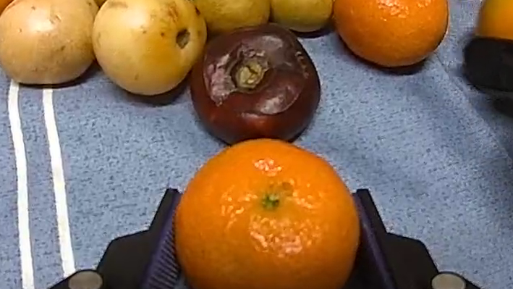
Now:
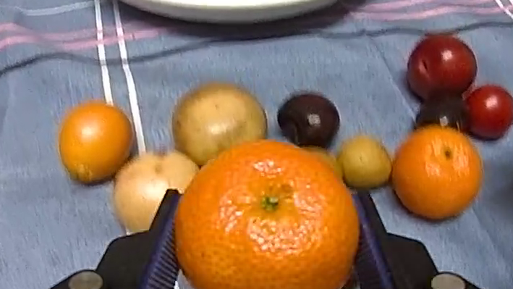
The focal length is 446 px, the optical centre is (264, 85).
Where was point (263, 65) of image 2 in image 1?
out of view
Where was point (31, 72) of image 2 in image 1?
out of view
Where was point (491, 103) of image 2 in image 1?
out of view
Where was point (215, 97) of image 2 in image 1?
out of view
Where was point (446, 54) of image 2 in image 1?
out of view
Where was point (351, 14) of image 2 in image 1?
out of view
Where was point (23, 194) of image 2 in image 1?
out of view
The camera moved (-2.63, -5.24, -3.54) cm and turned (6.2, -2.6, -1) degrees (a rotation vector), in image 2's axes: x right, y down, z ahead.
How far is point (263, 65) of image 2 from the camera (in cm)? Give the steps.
In image 1: out of view, so can't triangulate
Depth by eye ≈ 26.5 cm
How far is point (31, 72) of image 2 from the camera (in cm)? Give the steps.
In image 1: out of view, so can't triangulate
Depth by eye ≈ 23.9 cm
